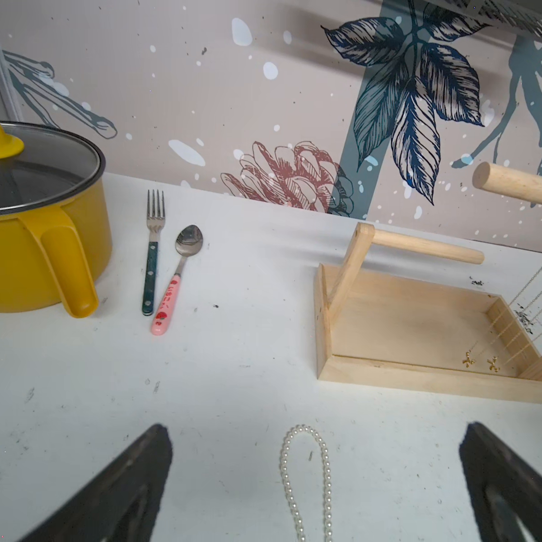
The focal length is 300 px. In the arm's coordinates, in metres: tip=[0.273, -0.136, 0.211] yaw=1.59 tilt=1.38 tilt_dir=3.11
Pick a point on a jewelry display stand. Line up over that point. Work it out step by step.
Jewelry display stand: at (399, 318)
Spot straight below the gripper: below the image
Gap right in the image ~ 0.180 m
Gap up in the image ~ 0.259 m
Image right, in the arm's axes = (cos(yaw), sin(yaw)) = (cos(1.59), sin(1.59)) = (-0.019, 1.000)
Image up, in the arm's axes = (-sin(yaw), cos(yaw)) = (-1.000, -0.019)
Move = gap right * image right + gap up * image up = 0.180 * (-0.019, 1.000) + 0.259 * (-1.000, -0.019) = (-0.262, 0.175) m
New position = tip + move = (0.273, -0.136) + (-0.262, 0.175) = (0.011, 0.039) m
Distance to move = sqrt((-0.262)**2 + 0.175**2) = 0.315 m
Lined up before the move (within 0.02 m)? 0.315 >= 0.02, so no
